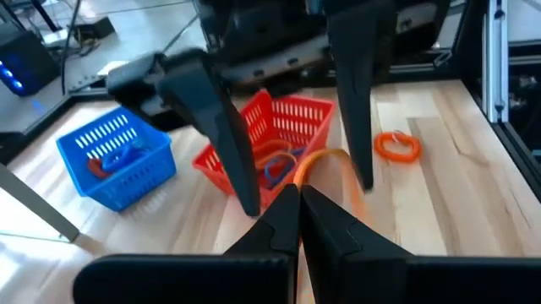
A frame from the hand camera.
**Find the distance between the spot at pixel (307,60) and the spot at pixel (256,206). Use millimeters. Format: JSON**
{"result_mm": 84}

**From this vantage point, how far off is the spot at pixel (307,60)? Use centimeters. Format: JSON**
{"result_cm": 15.0}

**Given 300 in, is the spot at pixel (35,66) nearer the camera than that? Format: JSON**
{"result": true}

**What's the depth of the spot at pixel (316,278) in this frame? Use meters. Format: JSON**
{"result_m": 0.079}

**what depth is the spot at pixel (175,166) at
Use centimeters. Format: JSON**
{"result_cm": 36.3}

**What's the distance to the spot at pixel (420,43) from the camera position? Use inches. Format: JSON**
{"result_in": 6.1}

